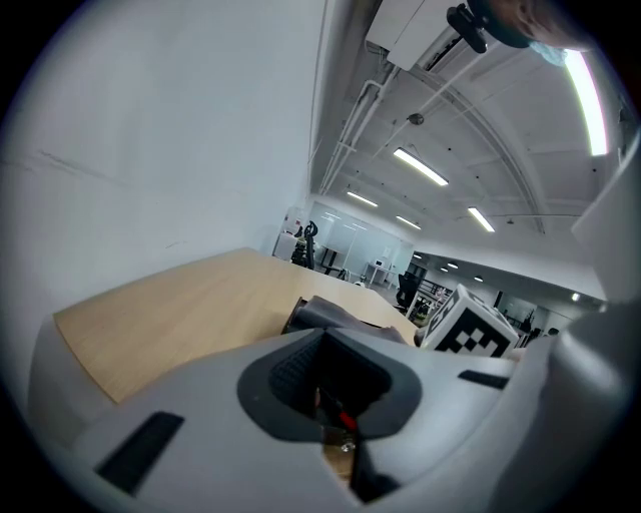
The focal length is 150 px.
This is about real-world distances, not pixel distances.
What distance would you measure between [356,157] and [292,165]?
277.7 centimetres

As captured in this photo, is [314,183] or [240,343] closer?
[240,343]

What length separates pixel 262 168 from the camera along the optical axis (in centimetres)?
75.8

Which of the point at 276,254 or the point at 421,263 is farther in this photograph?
the point at 421,263

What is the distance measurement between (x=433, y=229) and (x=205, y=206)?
575.5 cm

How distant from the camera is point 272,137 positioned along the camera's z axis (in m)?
0.688

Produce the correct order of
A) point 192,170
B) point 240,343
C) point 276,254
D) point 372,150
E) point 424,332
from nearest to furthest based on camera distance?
point 424,332 → point 240,343 → point 192,170 → point 276,254 → point 372,150

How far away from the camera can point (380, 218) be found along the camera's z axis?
173.24 inches

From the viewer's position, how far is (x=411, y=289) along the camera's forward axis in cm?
255.1

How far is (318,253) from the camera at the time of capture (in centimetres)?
455.7

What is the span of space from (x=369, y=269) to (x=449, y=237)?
2860mm

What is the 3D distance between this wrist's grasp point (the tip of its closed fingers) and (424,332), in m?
0.097

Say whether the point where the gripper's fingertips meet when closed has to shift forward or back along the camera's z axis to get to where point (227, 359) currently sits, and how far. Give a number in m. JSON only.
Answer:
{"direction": "back", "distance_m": 0.051}

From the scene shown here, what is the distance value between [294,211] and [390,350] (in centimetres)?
217.9

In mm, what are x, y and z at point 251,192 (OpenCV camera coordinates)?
(-386, -354, 758)

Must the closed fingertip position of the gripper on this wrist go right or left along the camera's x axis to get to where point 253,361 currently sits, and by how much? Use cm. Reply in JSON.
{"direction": "left", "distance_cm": 4.1}

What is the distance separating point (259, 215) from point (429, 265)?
537.4 centimetres

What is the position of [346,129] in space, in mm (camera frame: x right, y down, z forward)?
(351, -1830, 1787)

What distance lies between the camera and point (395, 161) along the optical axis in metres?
2.927

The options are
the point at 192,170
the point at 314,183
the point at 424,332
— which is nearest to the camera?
the point at 424,332

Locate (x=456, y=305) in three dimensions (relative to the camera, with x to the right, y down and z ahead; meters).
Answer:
(0.096, 0.035, 0.084)

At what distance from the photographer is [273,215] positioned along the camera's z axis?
144.4cm

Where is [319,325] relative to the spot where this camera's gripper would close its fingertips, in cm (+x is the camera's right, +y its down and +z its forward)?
(-1.1, 7.7, 16.3)

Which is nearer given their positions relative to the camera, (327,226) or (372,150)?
(372,150)

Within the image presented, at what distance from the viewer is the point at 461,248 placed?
3666 mm

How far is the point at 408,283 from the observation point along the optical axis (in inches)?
101.55

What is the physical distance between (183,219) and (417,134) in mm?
3383
